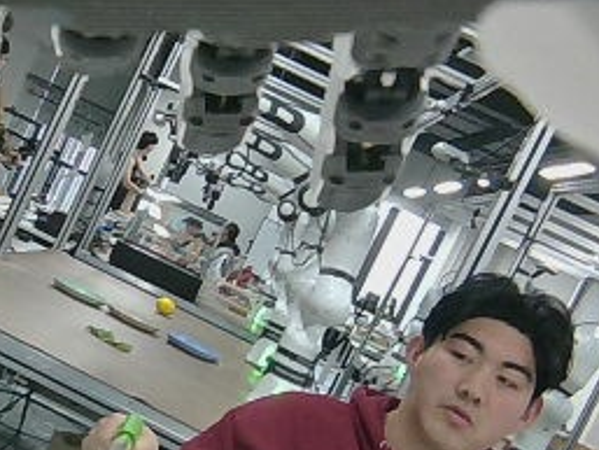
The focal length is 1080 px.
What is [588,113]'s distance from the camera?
0.110 m

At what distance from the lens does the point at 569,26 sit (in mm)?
103

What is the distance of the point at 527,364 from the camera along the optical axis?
148.1cm

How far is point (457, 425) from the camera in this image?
4.849ft

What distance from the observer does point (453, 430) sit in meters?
1.482

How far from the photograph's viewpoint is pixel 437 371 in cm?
149.8

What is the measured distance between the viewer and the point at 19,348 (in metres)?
2.267

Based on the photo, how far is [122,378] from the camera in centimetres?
243.1

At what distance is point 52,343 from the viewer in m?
2.423
